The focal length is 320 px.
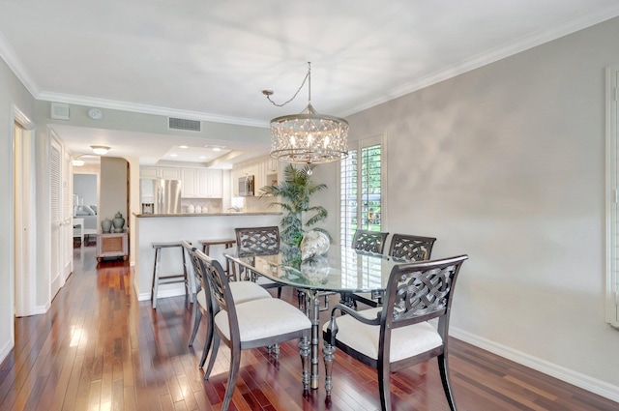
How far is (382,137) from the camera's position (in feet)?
12.8

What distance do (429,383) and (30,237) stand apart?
4.11 meters

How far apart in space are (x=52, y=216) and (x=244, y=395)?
3.79m

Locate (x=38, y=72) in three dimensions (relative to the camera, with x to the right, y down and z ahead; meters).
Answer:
(-2.56, -1.26, 3.06)

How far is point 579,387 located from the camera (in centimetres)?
222

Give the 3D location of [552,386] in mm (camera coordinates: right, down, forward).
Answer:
(1682, 1251, 2238)

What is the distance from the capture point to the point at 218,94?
3695mm

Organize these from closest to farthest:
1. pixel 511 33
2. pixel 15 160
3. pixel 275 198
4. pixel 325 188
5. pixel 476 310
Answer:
pixel 511 33
pixel 476 310
pixel 15 160
pixel 325 188
pixel 275 198

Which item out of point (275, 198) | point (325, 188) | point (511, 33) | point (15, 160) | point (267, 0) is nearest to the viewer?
point (267, 0)

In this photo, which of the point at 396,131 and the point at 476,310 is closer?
the point at 476,310

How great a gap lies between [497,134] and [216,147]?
4.03 meters

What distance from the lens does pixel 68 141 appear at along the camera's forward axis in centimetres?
486

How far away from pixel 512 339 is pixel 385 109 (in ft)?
8.72

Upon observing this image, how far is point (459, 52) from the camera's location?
2.74 meters

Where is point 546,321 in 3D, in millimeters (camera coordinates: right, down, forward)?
(1771, 866, 2414)

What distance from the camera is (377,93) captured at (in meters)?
3.74

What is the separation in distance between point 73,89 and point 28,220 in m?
1.48

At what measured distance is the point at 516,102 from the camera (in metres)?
2.61

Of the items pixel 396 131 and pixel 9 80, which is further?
pixel 396 131

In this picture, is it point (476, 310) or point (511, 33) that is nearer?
point (511, 33)

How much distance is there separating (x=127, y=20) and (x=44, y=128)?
94.2 inches

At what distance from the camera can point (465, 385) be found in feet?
7.36

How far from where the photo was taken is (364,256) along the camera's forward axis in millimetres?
2994
